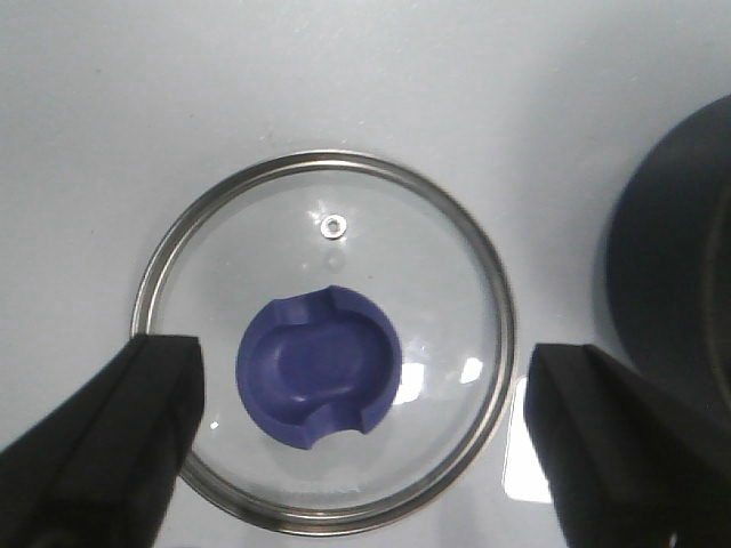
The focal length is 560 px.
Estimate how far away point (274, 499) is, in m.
0.26
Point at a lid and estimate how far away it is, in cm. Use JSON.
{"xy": [344, 297], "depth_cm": 20.8}
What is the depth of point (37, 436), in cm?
7.6
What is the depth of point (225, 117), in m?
0.26
